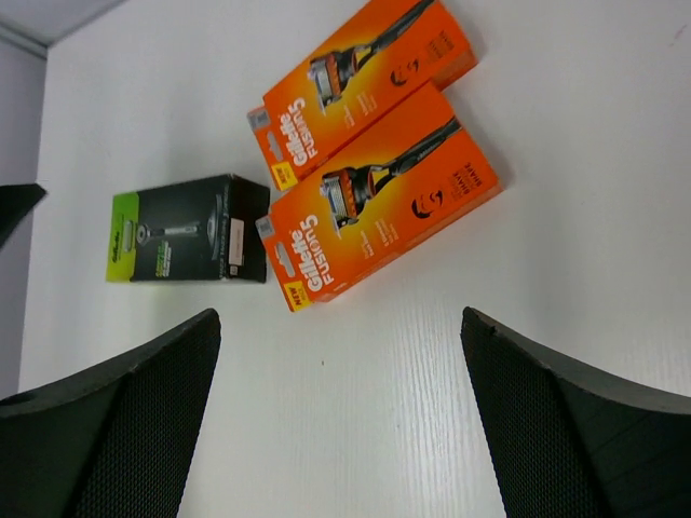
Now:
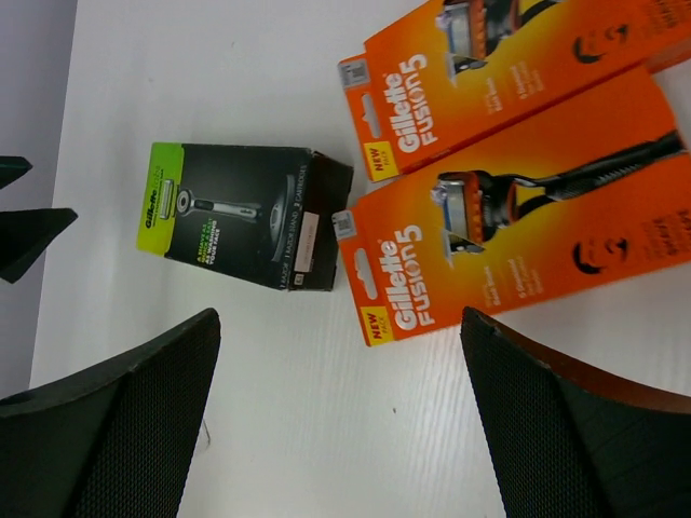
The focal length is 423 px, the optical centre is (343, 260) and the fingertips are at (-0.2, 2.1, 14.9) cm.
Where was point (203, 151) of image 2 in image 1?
[153, 193]
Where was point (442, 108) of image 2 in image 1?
[318, 131]
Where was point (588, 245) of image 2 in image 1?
[420, 200]
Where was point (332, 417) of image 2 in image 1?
[277, 382]
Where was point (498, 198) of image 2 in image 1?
[362, 182]
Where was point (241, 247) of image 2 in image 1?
[188, 256]
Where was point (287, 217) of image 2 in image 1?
[219, 225]
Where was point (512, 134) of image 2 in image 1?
[363, 139]
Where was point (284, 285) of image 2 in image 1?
[222, 275]
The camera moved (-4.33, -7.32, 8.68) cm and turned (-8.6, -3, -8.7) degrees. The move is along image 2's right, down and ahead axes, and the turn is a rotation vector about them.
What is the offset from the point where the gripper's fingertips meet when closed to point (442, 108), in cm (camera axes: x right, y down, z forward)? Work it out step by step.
Same point in image 1: (318, 131)
Lens distortion: small
With the camera's turn undone = (318, 131) rotated by (8.6, 3, 8.7) degrees = (365, 57)
Parallax in x = 365 - 442 = -77 px
Pixels from centre = 365 - 343 = 22 px
Depth = (focal length * move right - pixels from centre * move ahead) / parallax = (423 * (-4.33) - 22 * 8.68) / (-77) = (-1831.59 - 190.96) / (-77) = -2022.55 / (-77) = 26.3 cm
Right of the camera = (x - centre x) * depth / focal length = (442 - 343) * 26.3 / 423 = 6.2 cm
Down from the camera = (y - centre y) * depth / focal length = (108 - 260) * 26.3 / 423 = -9.5 cm
From the fingertips = (right, down, depth) - fingertips = (6.2, -9.5, 26.3) - (-0.2, 2.1, 14.9) = (6.4, -11.6, 11.4) cm
Is that point where the fingertips would close? no
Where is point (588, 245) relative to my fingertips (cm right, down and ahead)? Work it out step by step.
Same point in image 1: (420, 200)
Lens distortion: small
With the camera's turn undone = (420, 200) rotated by (8.6, 3, 8.7) degrees = (459, 147)
Parallax in x = 459 - 588 = -129 px
Pixels from centre = 459 - 343 = 116 px
Depth = (focal length * move right - pixels from centre * move ahead) / parallax = (423 * (-4.33) - 116 * 8.68) / (-129) = (-1831.59 - 1006.88) / (-129) = -2838.47 / (-129) = 22.0 cm
Right of the camera ~ 12.9 cm
Down from the camera ~ -0.8 cm
From the fingertips = (right, down, depth) - fingertips = (12.9, -0.8, 22.0) - (-0.2, 2.1, 14.9) = (13.1, -2.9, 7.1) cm
Is that point where the fingertips would close? no
